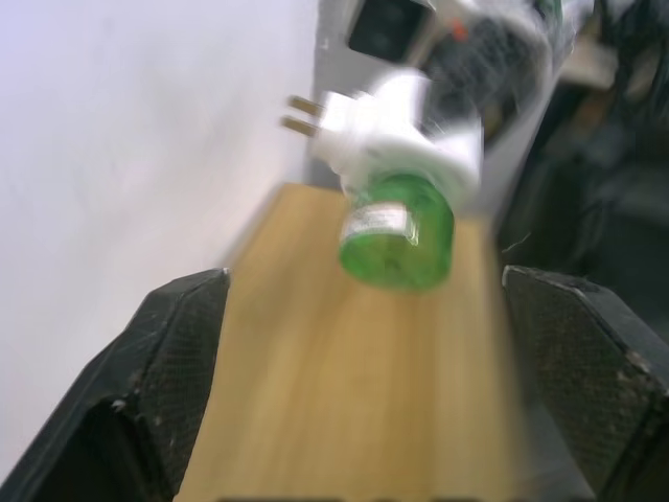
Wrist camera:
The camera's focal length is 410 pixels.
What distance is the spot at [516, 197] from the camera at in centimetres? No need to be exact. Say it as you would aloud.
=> Ninety-one centimetres.
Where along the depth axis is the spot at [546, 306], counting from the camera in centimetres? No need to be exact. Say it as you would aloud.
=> Eight centimetres.
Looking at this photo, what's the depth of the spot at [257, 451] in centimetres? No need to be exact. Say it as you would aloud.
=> Thirty-one centimetres.
